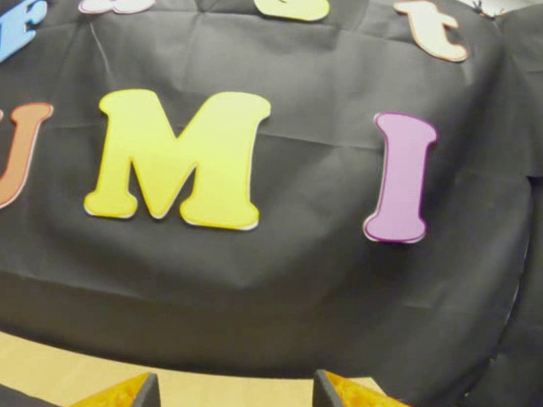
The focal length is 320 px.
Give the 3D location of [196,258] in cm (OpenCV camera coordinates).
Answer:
(-14.2, 11.8, 58.0)

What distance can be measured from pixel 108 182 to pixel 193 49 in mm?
389

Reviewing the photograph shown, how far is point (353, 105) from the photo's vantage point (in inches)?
25.79

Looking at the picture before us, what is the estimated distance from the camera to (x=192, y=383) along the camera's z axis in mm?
522

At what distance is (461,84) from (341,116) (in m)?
0.414

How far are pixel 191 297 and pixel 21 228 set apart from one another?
1.394 feet

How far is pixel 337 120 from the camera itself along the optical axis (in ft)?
2.106

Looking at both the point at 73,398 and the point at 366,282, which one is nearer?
the point at 73,398

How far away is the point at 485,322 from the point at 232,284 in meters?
0.693

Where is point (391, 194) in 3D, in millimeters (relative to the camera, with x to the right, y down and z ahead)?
(251, -27, 630)

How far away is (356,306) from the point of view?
0.635 meters

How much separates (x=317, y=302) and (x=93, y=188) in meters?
0.534

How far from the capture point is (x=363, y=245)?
628mm

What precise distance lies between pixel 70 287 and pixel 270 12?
2.917ft

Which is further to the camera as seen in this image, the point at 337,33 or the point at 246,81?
the point at 337,33

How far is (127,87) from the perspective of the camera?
0.590 metres

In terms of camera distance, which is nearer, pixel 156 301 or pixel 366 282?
pixel 156 301

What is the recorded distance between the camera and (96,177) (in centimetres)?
56.9

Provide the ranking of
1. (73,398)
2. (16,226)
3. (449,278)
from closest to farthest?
(73,398), (16,226), (449,278)

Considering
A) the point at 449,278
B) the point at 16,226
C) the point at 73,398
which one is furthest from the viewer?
the point at 449,278

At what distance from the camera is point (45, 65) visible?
1.805 feet

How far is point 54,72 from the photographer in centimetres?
55.9

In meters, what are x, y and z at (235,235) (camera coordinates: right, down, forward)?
(-0.069, 0.069, 0.592)
